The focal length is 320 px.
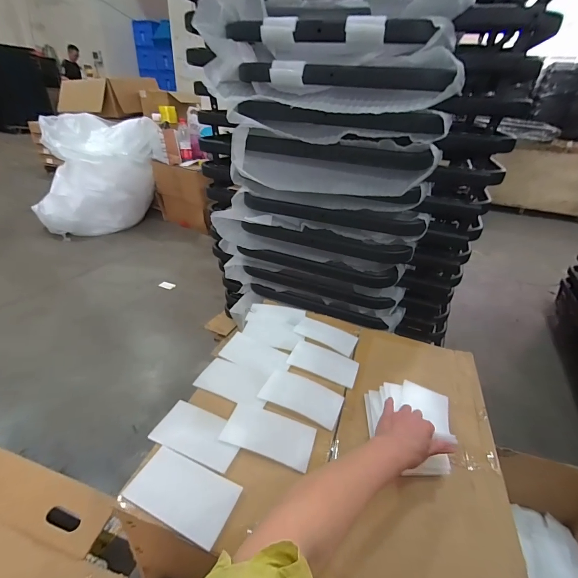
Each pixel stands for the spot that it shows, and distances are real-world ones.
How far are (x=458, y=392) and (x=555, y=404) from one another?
1132mm

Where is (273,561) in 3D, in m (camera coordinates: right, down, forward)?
(-0.012, 0.206, 0.241)

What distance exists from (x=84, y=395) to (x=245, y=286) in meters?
0.823

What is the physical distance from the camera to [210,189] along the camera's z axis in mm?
1217

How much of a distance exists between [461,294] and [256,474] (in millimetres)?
1725

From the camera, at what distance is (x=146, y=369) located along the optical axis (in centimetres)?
143.5

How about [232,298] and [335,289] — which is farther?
[232,298]

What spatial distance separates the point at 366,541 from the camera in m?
0.399

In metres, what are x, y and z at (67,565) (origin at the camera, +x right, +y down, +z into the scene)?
(-0.501, 0.627, 0.721)

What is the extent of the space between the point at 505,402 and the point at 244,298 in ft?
4.501

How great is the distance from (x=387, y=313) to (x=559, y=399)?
0.978 meters

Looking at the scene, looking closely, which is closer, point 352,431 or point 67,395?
point 352,431

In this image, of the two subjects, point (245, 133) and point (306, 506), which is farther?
point (245, 133)

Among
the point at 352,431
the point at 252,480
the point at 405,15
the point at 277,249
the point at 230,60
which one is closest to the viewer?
the point at 252,480

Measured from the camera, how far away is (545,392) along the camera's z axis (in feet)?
4.648

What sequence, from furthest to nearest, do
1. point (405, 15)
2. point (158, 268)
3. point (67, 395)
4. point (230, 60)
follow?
point (158, 268)
point (67, 395)
point (230, 60)
point (405, 15)

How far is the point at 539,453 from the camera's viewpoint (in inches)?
54.08

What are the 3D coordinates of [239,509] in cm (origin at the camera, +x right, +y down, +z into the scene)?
(-6.6, 29.3, 42.4)

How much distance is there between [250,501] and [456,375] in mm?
489

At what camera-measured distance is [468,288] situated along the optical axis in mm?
1797

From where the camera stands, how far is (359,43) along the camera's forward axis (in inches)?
27.27

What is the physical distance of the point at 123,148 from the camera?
247.0cm

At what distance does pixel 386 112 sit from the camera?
69.1cm
